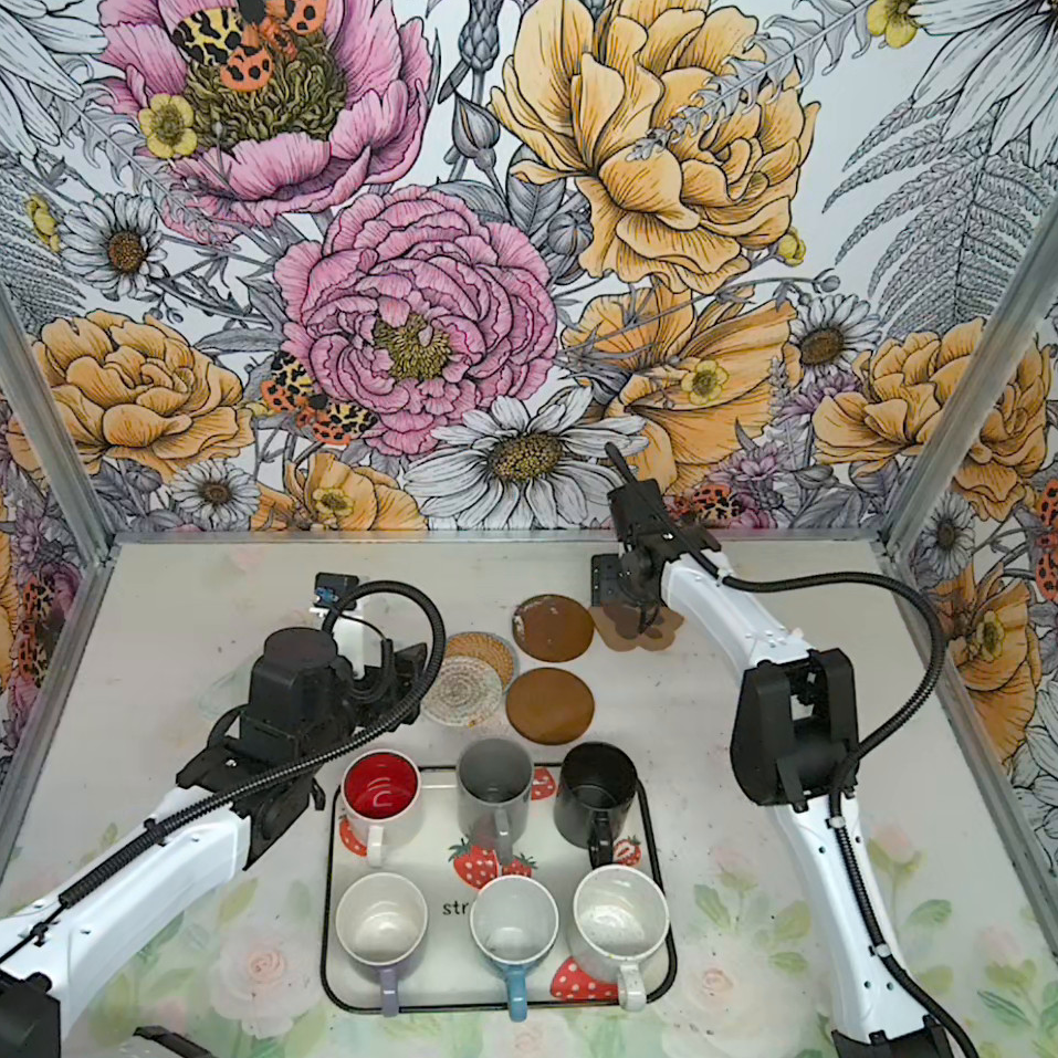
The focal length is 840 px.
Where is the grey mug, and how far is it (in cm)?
(493, 788), 93.6 cm
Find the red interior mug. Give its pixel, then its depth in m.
(379, 786), 0.949 m
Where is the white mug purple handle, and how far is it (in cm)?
(381, 919), 86.6 cm
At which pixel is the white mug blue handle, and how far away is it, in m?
(512, 923), 0.862 m
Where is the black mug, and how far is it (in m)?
(596, 789), 0.948 m
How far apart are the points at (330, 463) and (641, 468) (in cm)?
44.5
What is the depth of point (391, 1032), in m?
0.809
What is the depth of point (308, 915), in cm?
88.4
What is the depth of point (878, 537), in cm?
128.8
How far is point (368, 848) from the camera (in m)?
0.860
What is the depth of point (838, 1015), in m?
0.701
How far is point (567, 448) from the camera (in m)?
1.171
